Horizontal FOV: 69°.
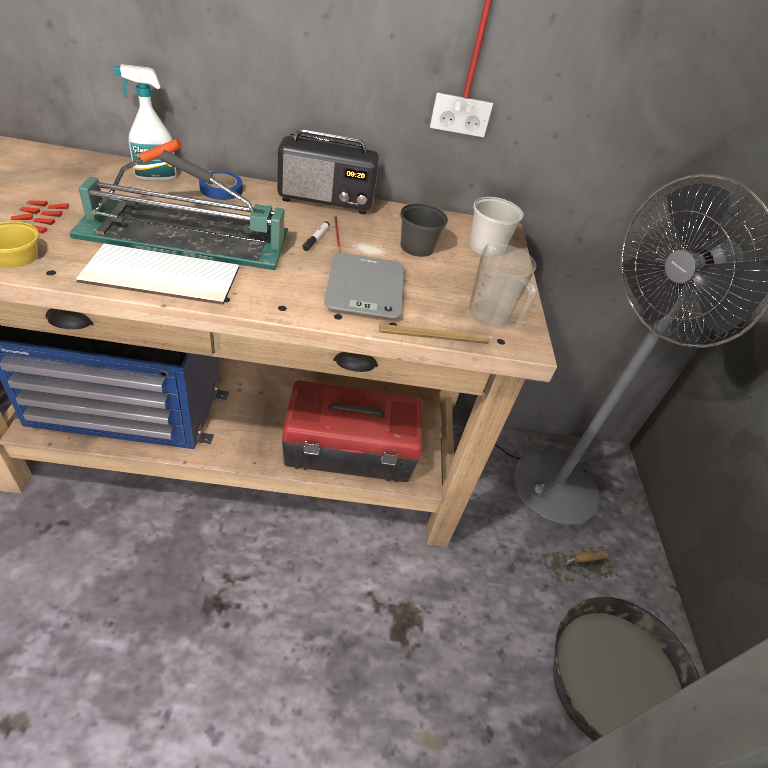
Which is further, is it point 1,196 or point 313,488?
point 313,488

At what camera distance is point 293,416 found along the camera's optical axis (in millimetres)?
1570

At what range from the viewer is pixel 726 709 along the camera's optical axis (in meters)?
0.779

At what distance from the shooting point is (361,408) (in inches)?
63.30

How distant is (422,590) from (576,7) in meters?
1.591

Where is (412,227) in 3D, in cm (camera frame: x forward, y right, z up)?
(135.4, 7.0, 38.2)

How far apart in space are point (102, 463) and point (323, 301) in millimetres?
915

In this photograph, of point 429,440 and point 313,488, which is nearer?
point 313,488

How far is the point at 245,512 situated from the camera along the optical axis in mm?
1812

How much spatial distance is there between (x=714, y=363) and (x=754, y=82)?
33.35 inches

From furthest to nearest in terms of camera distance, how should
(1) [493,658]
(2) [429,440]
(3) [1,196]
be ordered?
(2) [429,440], (1) [493,658], (3) [1,196]

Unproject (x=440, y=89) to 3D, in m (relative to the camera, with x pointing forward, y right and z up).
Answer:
(1.388, 0.141, 0.737)

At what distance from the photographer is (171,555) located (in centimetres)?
167.4

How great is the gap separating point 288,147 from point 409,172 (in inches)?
13.51

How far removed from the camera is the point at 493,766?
141.5cm

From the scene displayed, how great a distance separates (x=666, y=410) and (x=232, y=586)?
1.636 meters

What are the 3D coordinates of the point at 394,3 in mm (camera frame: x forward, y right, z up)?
(1267, 24, 868)

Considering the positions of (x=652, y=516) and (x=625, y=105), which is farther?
(x=652, y=516)

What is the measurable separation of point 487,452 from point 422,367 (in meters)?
0.344

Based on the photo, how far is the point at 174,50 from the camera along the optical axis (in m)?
1.358

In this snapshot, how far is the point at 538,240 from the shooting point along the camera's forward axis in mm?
1666

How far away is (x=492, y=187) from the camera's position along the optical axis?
1.559m

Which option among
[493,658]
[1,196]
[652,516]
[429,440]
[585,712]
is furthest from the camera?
[652,516]
